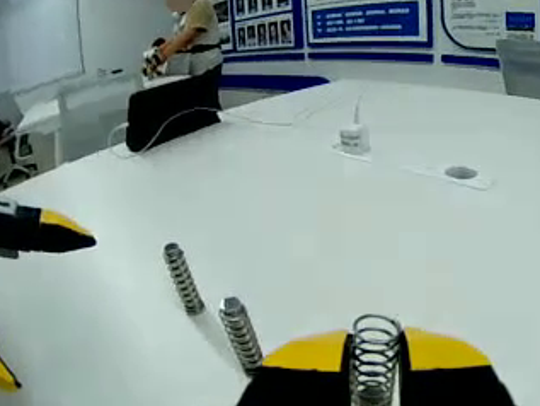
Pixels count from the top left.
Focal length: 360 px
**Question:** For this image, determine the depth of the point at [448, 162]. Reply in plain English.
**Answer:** Approximately 44.1 centimeters.

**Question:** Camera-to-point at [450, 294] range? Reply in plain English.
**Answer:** It's about 23.4 centimeters away.

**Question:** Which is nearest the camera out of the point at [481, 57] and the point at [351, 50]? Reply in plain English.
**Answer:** I'd say the point at [481, 57].

